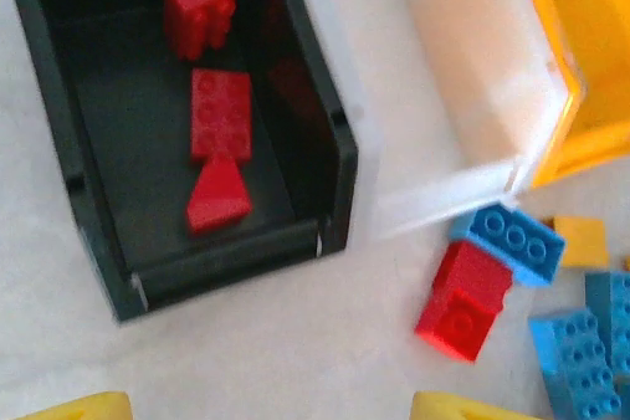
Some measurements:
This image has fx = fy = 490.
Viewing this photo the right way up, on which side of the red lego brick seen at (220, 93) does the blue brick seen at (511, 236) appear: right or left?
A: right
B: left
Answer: A: right
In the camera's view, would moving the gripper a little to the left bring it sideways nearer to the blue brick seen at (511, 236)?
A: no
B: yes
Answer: A: no
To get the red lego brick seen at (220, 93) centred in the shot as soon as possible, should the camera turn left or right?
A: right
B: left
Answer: B: left
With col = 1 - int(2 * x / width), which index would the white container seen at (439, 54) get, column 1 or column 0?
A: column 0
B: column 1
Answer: A: column 0
